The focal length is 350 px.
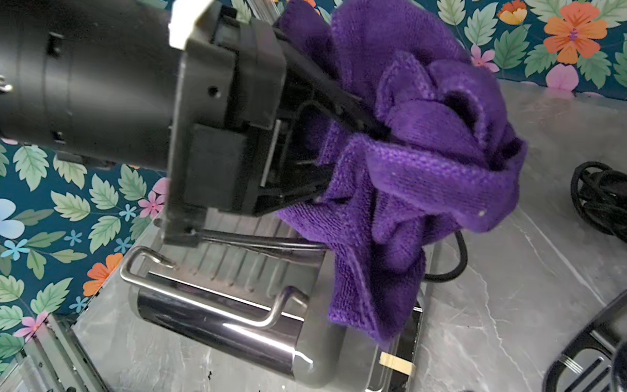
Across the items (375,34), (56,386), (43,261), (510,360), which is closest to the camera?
(375,34)

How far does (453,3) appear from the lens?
1.710 feet

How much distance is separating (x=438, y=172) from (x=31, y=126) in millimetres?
132

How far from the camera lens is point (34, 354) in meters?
0.651

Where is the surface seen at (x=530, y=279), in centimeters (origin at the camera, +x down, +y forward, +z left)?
(9.3, 39.9, -25.6)

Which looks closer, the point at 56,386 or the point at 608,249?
the point at 608,249

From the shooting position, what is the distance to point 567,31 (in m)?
0.452

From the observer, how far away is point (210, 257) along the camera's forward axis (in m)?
0.237

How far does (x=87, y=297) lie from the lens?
0.731 m

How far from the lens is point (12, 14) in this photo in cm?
10.0

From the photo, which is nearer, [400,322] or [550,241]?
[400,322]

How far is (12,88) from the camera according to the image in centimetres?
10.1

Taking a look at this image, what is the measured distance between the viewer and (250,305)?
8.14 inches

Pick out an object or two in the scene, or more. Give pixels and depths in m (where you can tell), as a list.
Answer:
- coffee machine (239, 321): 0.206 m
- bunched purple cloth (415, 148): 0.133 m
- coiled cord (608, 202)

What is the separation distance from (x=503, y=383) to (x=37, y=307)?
79.8 cm

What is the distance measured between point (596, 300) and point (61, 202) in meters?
0.822

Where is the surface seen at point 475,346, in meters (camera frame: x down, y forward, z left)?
(0.162, 0.386, -0.185)

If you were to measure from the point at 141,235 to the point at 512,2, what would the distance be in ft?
2.565
